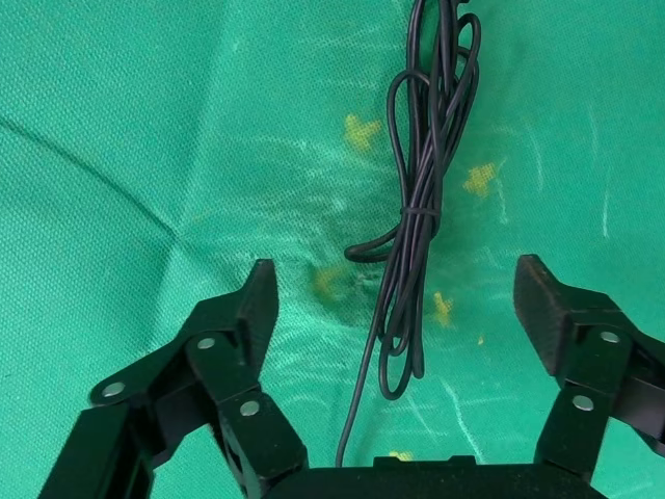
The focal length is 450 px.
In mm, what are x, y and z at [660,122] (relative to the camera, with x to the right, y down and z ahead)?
(157, -61, 203)

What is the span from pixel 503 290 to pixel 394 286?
0.195ft

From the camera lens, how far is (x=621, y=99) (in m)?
0.20

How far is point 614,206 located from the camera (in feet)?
0.69

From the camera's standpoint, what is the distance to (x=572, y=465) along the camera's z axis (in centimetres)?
7.1

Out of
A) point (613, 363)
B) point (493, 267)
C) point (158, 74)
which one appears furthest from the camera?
point (493, 267)

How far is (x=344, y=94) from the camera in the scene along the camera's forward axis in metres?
0.17

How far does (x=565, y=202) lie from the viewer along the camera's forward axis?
0.20m

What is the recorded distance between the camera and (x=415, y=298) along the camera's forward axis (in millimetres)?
186

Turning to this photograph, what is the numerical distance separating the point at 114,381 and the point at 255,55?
120mm

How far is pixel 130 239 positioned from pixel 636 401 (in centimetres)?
16.8

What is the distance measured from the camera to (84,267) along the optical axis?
0.17 m

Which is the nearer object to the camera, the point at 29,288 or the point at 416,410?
the point at 29,288

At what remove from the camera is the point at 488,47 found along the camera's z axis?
0.18 metres

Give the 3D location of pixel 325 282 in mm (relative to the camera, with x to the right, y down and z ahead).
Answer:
(-2, 14, 191)

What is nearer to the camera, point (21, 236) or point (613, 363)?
point (613, 363)

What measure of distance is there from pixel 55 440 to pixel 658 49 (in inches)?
12.11

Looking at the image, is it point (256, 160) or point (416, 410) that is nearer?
point (256, 160)

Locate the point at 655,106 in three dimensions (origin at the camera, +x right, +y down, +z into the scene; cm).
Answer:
(15.2, -6.8, 20.1)

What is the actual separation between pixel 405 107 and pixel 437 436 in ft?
0.52

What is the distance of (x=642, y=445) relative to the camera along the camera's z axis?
0.815 ft

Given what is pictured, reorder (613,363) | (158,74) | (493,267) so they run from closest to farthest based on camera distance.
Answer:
(613,363), (158,74), (493,267)
